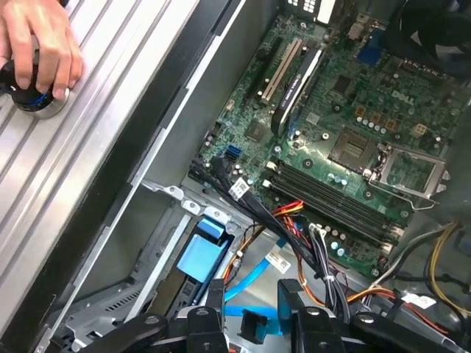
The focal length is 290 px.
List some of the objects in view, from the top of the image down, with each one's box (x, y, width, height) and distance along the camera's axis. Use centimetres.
black cooling fan: [384, 0, 87, 79]; 26.3 cm
green computer motherboard: [199, 15, 272, 262]; 34.1 cm
blue plastic latch: [197, 218, 27, 22]; 19.4 cm
black cable bundle: [308, 228, 42, 94]; 25.2 cm
blue plastic latch: [177, 234, 50, 49]; 19.7 cm
blue cable: [224, 239, 62, 63]; 29.1 cm
blue cable: [224, 305, 59, 30]; 16.5 cm

